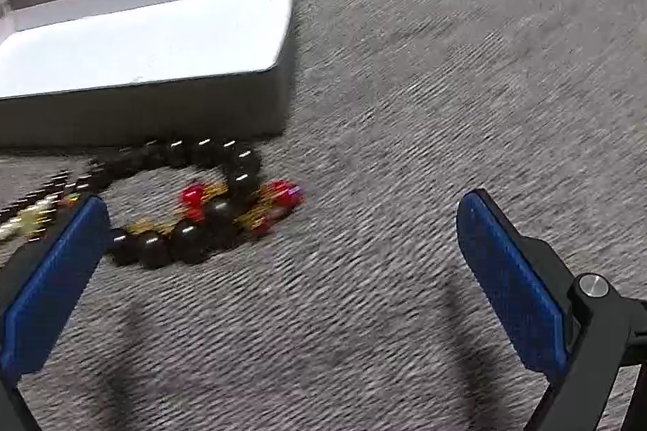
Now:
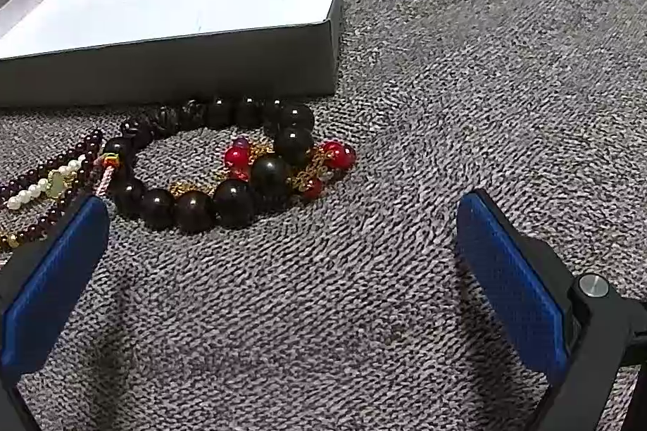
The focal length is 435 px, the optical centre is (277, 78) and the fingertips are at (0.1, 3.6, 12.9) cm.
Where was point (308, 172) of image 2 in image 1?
[256, 211]
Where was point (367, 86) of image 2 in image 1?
[314, 126]
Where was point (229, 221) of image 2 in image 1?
[183, 258]
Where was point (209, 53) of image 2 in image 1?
[166, 96]
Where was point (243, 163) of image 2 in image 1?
[198, 202]
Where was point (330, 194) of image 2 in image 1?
[276, 232]
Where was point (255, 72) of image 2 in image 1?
[208, 115]
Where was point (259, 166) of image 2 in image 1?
[210, 207]
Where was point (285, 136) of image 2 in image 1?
[236, 177]
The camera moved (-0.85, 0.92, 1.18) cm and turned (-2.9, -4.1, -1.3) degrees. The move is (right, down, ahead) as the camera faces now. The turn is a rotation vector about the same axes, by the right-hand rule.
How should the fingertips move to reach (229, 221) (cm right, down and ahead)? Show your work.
Same point in image 1: (183, 258)
Lens distortion: too large to triangulate
Depth: about 14.0 cm
Right of the camera: about -1.6 cm
Down from the camera: about 4.8 cm
Offset = (right, down, depth) - fingertips = (-1.6, 4.8, 14.0) - (0.1, 3.6, 12.9) = (-1.7, 1.2, 1.1) cm
Would the fingertips close on that exact spot? maybe
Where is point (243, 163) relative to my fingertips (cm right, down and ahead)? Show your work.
Same point in image 1: (198, 202)
Lens distortion: too large to triangulate
Depth: about 15.8 cm
Right of the camera = (x - centre x) * depth / focal length = (243 - 277) * 15.8 / 435 = -1.2 cm
Down from the camera = (y - centre y) * depth / focal length = (163 - 78) * 15.8 / 435 = 3.1 cm
Offset = (right, down, depth) - fingertips = (-1.2, 3.1, 15.8) - (0.1, 3.6, 12.9) = (-1.3, -0.5, 2.9) cm
Would the fingertips close on that exact spot? no
